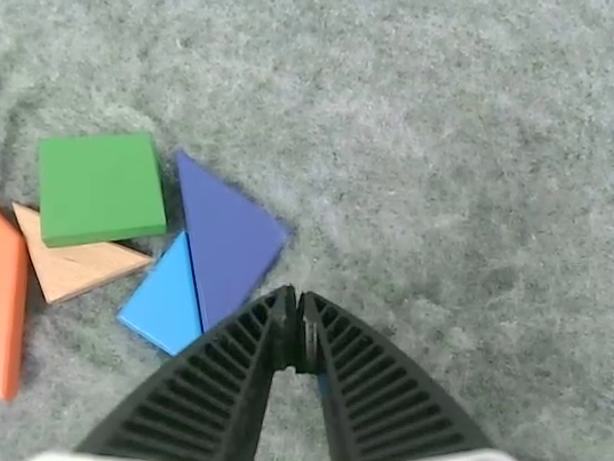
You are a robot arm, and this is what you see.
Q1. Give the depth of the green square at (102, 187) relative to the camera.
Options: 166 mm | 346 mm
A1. 166 mm

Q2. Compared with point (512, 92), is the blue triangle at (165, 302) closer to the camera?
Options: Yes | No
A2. Yes

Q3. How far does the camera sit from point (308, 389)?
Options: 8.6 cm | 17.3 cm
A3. 17.3 cm

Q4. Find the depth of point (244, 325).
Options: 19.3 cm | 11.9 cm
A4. 11.9 cm

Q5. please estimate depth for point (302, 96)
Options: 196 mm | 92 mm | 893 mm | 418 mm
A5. 196 mm

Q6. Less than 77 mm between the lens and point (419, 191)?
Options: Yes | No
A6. No

